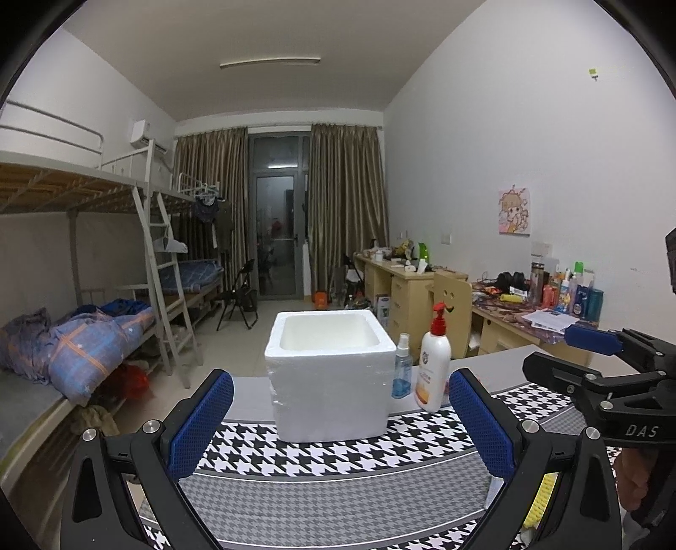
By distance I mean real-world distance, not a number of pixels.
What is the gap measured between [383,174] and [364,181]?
0.35 m

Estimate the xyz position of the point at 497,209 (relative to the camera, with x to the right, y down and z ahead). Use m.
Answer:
(1.115, -0.606, 1.531)

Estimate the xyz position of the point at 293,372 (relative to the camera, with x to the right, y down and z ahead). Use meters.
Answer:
(-0.060, 0.100, 0.322)

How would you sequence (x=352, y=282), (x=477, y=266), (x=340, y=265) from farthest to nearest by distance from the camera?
1. (x=340, y=265)
2. (x=352, y=282)
3. (x=477, y=266)

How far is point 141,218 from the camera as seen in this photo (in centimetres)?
129.5

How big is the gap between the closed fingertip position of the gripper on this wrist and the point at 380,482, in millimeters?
267

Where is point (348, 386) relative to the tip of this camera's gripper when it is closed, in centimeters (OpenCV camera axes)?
(1.1, 8.8, 20.5)

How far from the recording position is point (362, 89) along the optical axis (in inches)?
110.93

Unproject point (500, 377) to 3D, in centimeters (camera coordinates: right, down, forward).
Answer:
(37.7, 19.3, 50.7)

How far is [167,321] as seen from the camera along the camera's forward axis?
148.7cm

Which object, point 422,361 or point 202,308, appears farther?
point 202,308

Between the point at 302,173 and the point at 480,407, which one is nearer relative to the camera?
the point at 480,407

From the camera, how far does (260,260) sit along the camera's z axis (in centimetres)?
390.2

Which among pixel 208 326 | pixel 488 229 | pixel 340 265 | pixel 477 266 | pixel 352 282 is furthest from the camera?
pixel 340 265

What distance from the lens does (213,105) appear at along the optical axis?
2807 millimetres

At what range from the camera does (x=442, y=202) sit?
2276mm

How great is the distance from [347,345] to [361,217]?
3.56m

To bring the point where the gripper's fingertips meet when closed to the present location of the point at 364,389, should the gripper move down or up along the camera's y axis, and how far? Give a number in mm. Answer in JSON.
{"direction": "down", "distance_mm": 95}

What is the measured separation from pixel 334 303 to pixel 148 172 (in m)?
2.90

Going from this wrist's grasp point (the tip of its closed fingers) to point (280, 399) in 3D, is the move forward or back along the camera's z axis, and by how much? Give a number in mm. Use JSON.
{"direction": "forward", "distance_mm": 200}

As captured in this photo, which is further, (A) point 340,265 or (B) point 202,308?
(A) point 340,265

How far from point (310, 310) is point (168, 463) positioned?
350.0 centimetres

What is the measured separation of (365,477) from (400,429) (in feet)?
0.39

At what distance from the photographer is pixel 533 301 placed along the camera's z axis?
1.10 m

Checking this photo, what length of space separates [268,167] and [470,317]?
12.032ft

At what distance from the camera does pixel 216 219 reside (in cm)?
303.0

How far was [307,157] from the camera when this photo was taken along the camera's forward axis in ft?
11.96
